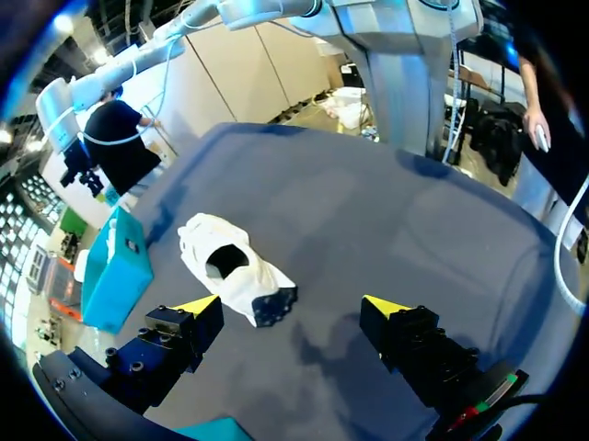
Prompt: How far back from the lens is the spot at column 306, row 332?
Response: 25.0 centimetres

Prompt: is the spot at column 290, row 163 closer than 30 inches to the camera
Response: yep

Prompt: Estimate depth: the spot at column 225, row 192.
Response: 51.1 centimetres

